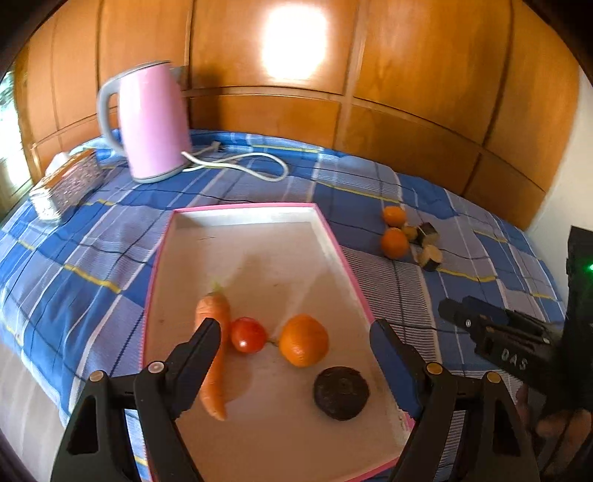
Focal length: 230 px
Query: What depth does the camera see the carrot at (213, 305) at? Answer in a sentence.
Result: It's 17.0 cm away.
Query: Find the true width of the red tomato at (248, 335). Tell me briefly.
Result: Close to 2.9 cm.
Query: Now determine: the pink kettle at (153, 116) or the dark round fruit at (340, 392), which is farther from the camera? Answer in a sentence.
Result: The pink kettle lies farther out.
